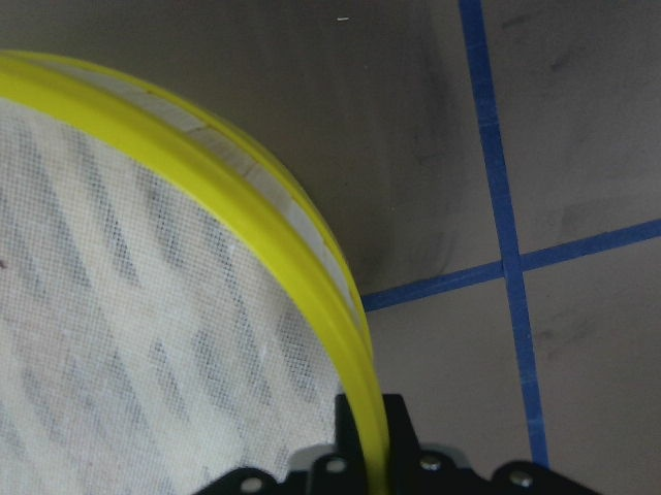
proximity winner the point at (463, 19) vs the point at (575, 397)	the point at (463, 19)
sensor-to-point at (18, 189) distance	14.7 cm
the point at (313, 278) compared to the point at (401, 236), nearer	the point at (313, 278)
